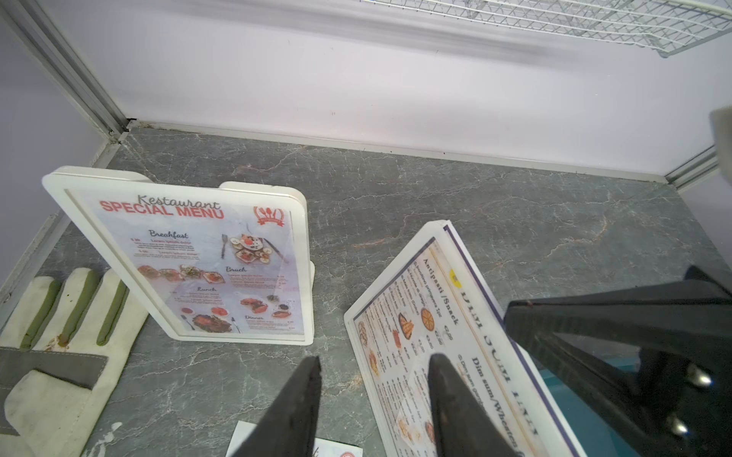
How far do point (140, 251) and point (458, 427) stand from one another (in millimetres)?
256

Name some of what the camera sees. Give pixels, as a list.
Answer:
- work glove (59,317)

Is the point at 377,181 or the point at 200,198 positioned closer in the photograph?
the point at 200,198

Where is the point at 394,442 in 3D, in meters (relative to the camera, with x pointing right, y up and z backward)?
(0.026, -0.206, -0.260)

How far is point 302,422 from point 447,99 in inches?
19.49

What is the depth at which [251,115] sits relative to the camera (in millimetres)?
484

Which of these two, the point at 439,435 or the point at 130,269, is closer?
the point at 439,435

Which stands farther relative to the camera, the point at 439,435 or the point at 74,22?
the point at 74,22

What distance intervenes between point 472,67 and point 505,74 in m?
0.060

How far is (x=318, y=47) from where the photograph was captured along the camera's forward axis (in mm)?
394

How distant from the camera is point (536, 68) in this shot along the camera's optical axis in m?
0.421

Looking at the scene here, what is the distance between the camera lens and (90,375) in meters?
0.283

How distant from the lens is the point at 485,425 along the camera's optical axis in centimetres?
6.3

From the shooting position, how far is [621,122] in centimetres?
49.8

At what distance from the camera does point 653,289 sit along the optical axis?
92 mm

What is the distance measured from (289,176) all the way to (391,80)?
0.761 ft

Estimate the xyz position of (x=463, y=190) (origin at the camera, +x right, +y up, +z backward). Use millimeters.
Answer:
(179, 62, -488)

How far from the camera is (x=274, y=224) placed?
0.192 m
